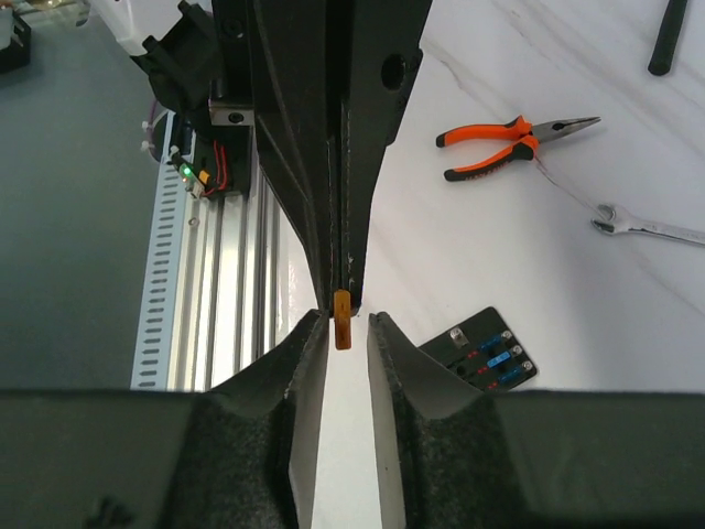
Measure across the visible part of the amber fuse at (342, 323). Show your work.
Actual size ≈ 2.2 cm
Edges: (342, 289), (342, 349)
Apparent size = 349 - 289 = 60 px
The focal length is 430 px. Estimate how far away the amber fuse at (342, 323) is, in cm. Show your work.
Distance from the camera = focal length * actual size / apparent size = 430 * 2.2 / 60 = 15.8 cm
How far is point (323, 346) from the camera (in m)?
0.124
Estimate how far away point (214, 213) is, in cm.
49.8
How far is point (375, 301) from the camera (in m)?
0.423
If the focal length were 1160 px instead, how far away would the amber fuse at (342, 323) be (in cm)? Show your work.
Distance from the camera = focal length * actual size / apparent size = 1160 * 2.2 / 60 = 42.5 cm
